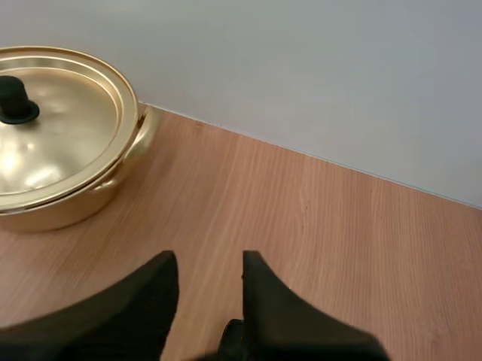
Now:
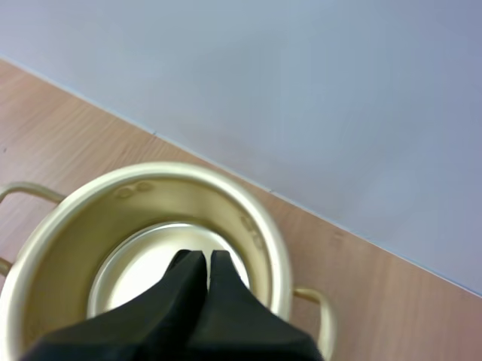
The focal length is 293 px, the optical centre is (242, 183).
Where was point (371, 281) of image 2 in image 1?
[223, 150]
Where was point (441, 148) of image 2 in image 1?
[223, 19]
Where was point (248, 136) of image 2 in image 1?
[114, 47]
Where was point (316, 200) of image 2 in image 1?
[177, 99]
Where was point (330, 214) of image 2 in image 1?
[191, 111]
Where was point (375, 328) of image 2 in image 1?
[226, 175]
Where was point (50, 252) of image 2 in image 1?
out of view
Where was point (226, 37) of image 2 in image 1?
out of view
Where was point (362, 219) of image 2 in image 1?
[210, 106]
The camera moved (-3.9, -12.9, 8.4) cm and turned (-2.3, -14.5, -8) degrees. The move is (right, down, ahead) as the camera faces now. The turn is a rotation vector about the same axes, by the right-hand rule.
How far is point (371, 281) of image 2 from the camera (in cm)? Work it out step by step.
Same point in image 1: (223, 150)
Lens distortion: small
Without the rotation = (223, 150) rotated by (2.3, 14.5, 8) degrees = (303, 140)
Shift in y = 140 - 281 = -141 px
Pixels from centre = 140 - 183 = -43 px
Depth = (focal length * move down - pixels from centre * move ahead) / shift = (293 * (-12.9) - (-43) * 8.4) / (-141) = (-3779.7 - (-361.2)) / (-141) = -3418.5 / (-141) = 24.2 cm
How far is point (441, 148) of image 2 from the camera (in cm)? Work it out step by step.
Same point in image 1: (223, 19)
Lens distortion: small
Without the rotation = (223, 19) rotated by (2.3, 14.5, 8) degrees = (323, 3)
Shift in y = 3 - 148 = -145 px
Pixels from centre = 3 - 183 = -180 px
Depth = (focal length * move down - pixels from centre * move ahead) / shift = (293 * (-12.9) - (-180) * 8.4) / (-145) = (-3779.7 - (-1512)) / (-145) = -2267.7 / (-145) = 15.6 cm
